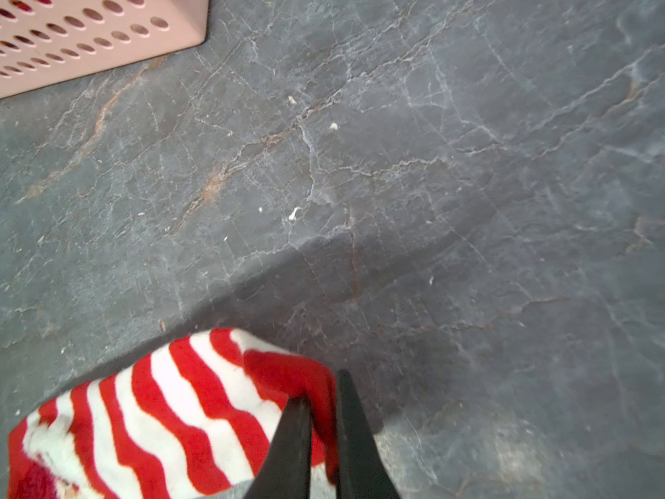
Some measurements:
Tapping the pink basket at column 1, row 47 on its right edge sends it which way, away from the centre or toward the centre of the image? Answer: away from the centre
Is the right half of the image free of the part of the pink basket at column 1, row 47? Answer: yes
